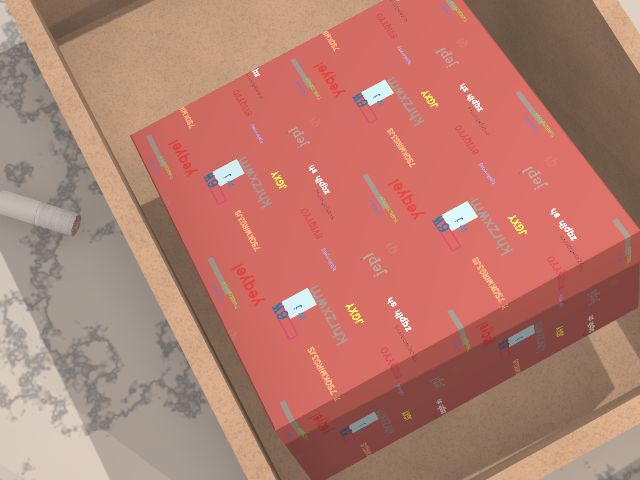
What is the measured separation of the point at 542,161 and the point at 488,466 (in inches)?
7.75

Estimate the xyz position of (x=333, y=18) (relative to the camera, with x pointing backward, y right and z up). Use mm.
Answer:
(-740, 9, 140)

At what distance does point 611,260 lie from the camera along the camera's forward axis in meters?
0.555

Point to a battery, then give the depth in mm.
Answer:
(39,213), 698 mm

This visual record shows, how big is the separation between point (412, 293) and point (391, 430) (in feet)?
0.276

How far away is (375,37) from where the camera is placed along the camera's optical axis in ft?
2.071

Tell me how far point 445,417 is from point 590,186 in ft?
0.606

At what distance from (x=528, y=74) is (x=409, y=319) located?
214 millimetres

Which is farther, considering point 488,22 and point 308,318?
point 488,22

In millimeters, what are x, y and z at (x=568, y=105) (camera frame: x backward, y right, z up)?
(-656, 140, 76)

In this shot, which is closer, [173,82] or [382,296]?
[382,296]

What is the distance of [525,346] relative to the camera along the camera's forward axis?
1.931ft

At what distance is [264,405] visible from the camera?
54.2cm

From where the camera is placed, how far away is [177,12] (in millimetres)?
741

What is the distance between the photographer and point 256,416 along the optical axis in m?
0.680

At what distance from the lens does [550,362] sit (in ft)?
2.253

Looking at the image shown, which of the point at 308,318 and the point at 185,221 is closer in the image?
the point at 308,318

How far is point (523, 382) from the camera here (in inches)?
26.92
